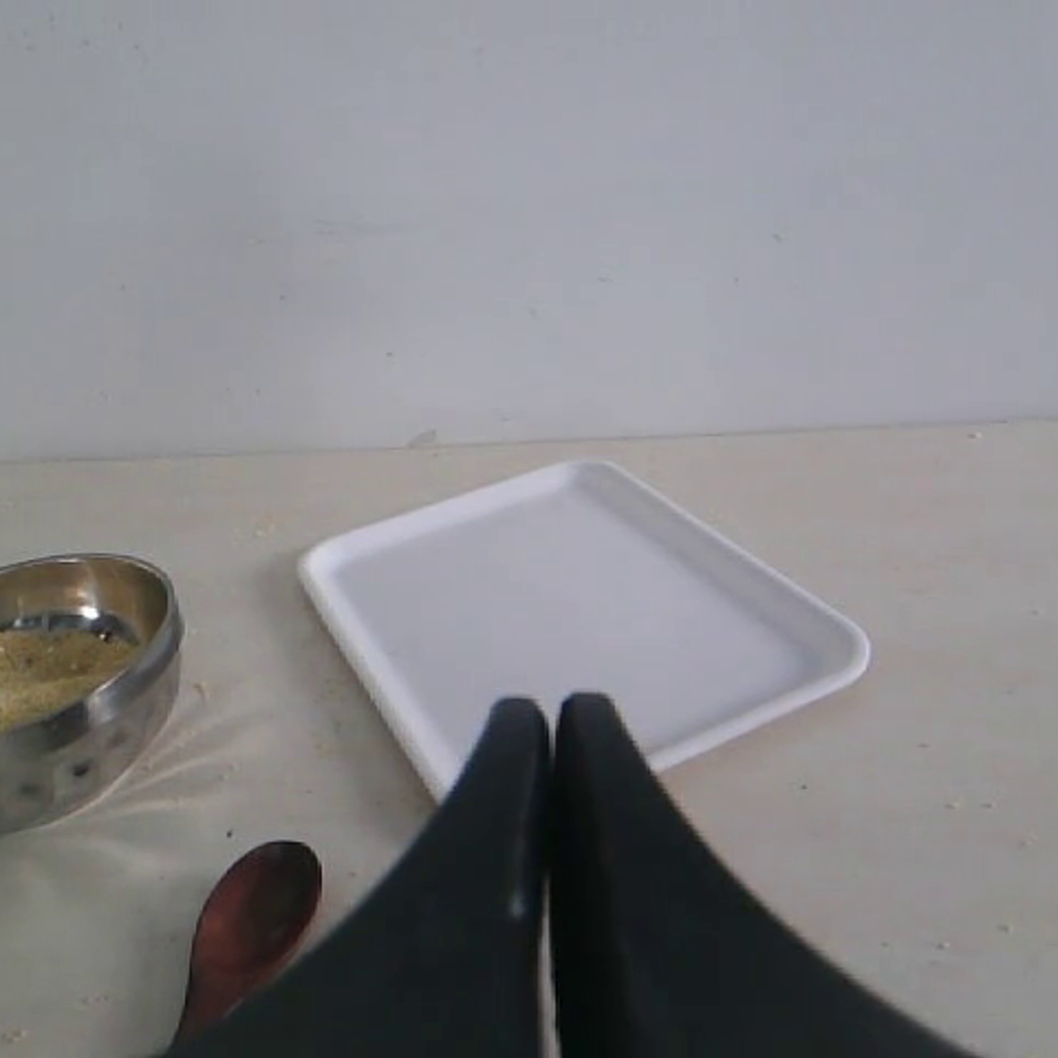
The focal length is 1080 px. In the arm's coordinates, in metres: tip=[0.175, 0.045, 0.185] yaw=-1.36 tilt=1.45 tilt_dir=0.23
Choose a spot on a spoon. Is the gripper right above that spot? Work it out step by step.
Spoon: at (256, 929)
Going straight down, the gripper lands: below the image
Offset right in the image ≈ -0.127 m
Offset up in the image ≈ 0.167 m
Image right, in the arm's axes = (cos(yaw), sin(yaw)) = (cos(-1.36), sin(-1.36)) = (0.209, -0.978)
Image up, in the arm's axes = (-sin(yaw), cos(yaw)) = (0.978, 0.209)
Move = offset right * image right + offset up * image up = -0.127 * (0.209, -0.978) + 0.167 * (0.978, 0.209) = (0.137, 0.159) m
Goal = tip + move = (0.175, 0.045) + (0.137, 0.159) = (0.312, 0.204) m
Length of the move = sqrt(0.137^2 + 0.159^2) = 0.210 m
Lined up (within 0.02 m)? 0.210 >= 0.02, so no
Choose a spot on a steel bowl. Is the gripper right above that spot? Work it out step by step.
Steel bowl: at (36, 761)
Going straight down, the gripper lands: below the image
Offset right in the image ≈ -0.210 m
Offset up in the image ≈ 0.216 m
Image right, in the arm's axes = (cos(yaw), sin(yaw)) = (cos(-1.36), sin(-1.36)) = (0.209, -0.978)
Image up, in the arm's axes = (-sin(yaw), cos(yaw)) = (0.978, 0.209)
Move = offset right * image right + offset up * image up = -0.210 * (0.209, -0.978) + 0.216 * (0.978, 0.209) = (0.167, 0.251) m
Goal = tip + move = (0.175, 0.045) + (0.167, 0.251) = (0.342, 0.296) m
Length of the move = sqrt(0.167^2 + 0.251^2) = 0.301 m
Lined up (within 0.02 m)? 0.301 >= 0.02, so no
